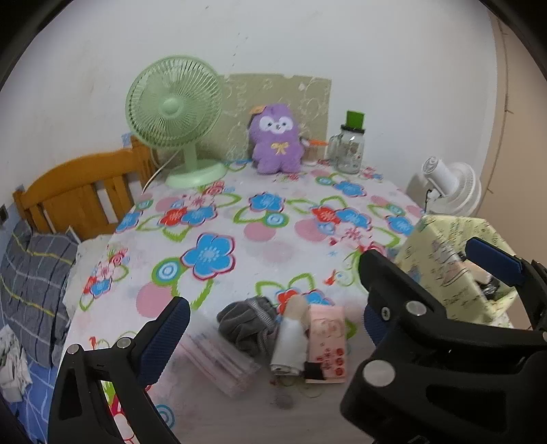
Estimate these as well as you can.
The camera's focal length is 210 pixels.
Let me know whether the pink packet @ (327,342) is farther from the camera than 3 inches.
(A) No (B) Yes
(B)
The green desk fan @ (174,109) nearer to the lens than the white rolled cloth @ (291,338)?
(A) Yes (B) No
(B)
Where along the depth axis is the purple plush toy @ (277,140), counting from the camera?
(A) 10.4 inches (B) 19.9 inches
(B)
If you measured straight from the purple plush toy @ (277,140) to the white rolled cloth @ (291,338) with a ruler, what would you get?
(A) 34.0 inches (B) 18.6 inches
(B)
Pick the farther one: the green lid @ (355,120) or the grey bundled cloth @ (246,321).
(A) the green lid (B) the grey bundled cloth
(A)
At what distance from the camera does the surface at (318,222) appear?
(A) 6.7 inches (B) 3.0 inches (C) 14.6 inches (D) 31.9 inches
(C)
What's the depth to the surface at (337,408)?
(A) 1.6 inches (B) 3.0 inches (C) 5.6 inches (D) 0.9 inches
(C)
